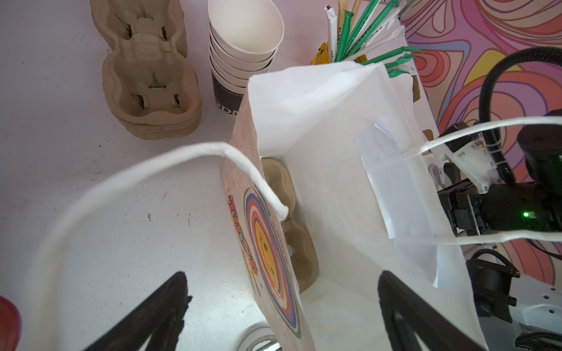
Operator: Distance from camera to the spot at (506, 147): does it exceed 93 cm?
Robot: No.
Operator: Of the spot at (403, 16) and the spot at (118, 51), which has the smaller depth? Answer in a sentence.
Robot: The spot at (118, 51) is closer to the camera.
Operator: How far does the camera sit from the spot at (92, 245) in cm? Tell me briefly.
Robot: About 27.1 cm from the camera.
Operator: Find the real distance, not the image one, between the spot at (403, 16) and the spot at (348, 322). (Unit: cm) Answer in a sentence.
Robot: It comes to 94.1 cm.
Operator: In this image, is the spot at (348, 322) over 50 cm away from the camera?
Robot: No.
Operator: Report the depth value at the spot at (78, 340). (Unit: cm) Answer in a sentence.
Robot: I'd say 24.8 cm.
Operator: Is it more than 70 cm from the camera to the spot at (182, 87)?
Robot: No.
